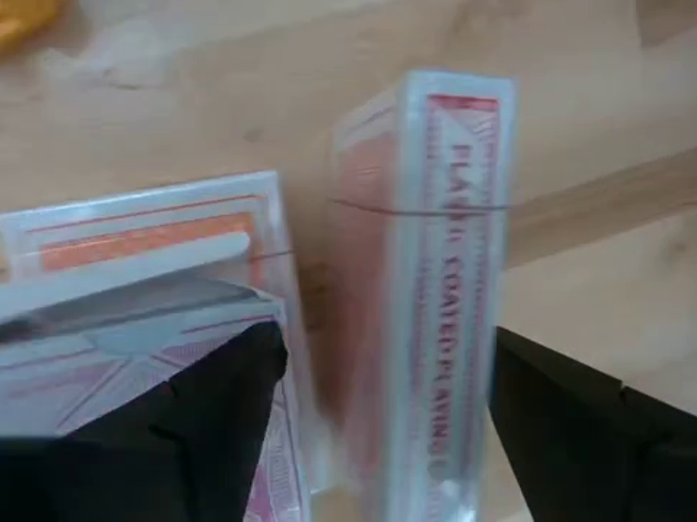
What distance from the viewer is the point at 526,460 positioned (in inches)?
3.39

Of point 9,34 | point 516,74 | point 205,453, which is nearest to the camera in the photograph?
point 205,453

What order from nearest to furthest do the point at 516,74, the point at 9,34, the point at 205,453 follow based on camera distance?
1. the point at 205,453
2. the point at 9,34
3. the point at 516,74

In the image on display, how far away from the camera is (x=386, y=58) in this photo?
0.13 meters

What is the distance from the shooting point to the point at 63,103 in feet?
0.38

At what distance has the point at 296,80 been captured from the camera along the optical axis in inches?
5.00

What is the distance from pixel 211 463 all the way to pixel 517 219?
0.380 ft

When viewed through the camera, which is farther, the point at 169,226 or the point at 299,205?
the point at 299,205

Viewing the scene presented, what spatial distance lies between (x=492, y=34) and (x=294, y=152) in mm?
67

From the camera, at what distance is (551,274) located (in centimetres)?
15.3

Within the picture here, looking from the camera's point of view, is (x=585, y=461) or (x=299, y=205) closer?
(x=585, y=461)

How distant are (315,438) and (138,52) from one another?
0.384ft

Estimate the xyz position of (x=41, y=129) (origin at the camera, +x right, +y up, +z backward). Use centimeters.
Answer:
(-7.7, 3.3, -11.5)

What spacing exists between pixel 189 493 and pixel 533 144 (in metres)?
0.13

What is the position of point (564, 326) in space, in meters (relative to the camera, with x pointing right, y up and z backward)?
(0.071, -0.022, -0.157)

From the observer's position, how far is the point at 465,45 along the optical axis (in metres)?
0.14

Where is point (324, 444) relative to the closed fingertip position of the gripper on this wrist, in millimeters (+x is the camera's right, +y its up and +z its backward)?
(-15, -37, -33)

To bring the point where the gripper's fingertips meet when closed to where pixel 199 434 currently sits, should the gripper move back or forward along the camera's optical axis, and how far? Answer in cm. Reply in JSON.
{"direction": "back", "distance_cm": 4.7}

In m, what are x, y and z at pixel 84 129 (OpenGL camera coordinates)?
(-0.067, 0.033, -0.118)

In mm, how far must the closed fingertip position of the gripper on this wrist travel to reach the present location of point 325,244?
37

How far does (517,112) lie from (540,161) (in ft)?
0.06

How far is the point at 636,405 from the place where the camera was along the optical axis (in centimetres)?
6.9

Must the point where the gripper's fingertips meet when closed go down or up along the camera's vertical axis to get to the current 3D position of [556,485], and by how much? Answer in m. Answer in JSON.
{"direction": "down", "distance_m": 0.017}

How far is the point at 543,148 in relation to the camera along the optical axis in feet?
0.48

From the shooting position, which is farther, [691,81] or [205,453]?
[691,81]

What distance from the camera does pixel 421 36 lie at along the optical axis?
5.22 inches

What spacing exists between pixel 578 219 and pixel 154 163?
12.8 cm
